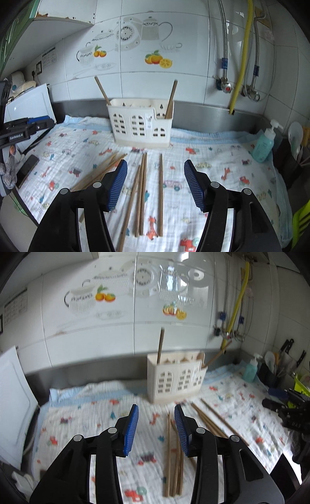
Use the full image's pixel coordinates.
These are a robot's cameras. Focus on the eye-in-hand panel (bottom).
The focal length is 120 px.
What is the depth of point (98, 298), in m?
0.275
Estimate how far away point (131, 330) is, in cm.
37.0
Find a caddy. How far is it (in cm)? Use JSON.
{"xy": [174, 380], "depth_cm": 33.0}
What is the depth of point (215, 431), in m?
0.279
